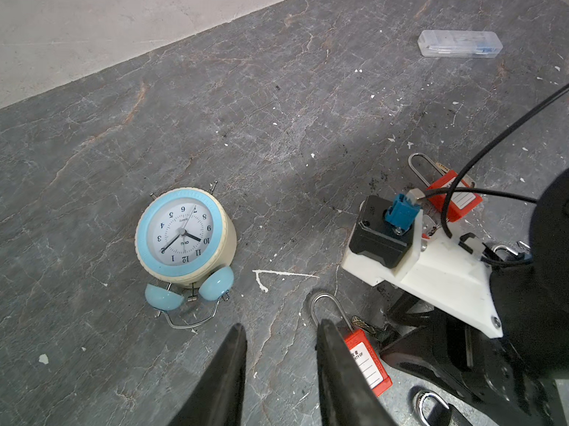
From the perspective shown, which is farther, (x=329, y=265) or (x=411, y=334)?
(x=329, y=265)

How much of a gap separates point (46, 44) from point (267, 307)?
434 millimetres

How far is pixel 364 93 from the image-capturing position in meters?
0.363

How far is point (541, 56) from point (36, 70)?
78.8 centimetres

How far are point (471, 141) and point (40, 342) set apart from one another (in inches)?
20.97

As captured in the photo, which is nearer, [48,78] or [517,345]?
[517,345]

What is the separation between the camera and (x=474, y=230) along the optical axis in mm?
289

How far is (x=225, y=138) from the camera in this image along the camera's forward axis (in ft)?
1.065

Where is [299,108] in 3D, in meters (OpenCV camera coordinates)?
(0.022, -0.141, 0.348)

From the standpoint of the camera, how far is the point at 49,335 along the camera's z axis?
23.6cm

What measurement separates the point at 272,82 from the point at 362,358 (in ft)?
1.128

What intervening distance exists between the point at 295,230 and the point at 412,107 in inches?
9.80

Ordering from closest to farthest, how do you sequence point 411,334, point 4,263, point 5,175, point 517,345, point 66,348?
point 517,345 → point 411,334 → point 66,348 → point 4,263 → point 5,175

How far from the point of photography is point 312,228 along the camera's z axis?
0.283 m

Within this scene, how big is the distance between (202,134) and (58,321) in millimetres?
237

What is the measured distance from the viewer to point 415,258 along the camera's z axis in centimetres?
14.2

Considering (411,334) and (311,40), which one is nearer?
(411,334)

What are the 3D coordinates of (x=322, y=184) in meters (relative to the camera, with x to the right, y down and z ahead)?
(0.046, -0.034, 0.304)

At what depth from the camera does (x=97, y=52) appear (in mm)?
360

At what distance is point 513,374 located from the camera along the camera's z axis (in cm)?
14.0

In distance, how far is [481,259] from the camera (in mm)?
167

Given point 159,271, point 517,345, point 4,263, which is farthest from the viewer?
point 4,263

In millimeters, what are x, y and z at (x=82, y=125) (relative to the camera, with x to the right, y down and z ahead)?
(-271, -110, 323)
